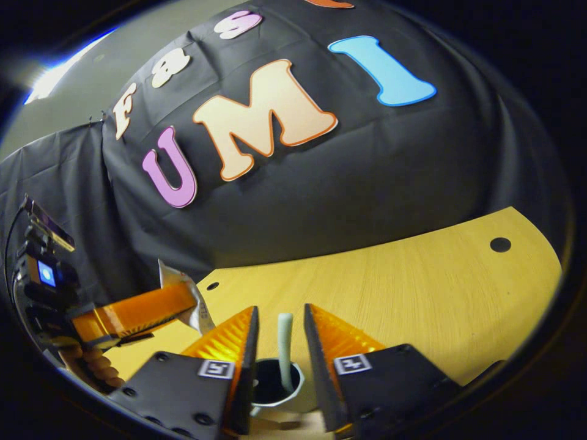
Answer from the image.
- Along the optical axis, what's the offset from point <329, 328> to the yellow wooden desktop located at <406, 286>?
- My estimate is 0.194 metres.
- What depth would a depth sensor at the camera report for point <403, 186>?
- 0.413 metres from the camera.
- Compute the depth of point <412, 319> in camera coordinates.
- The camera is 0.216 metres from point <412, 319>.
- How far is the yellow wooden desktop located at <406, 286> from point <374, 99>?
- Somewhere around 0.452 metres.
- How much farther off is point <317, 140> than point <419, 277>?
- By about 0.150 metres.
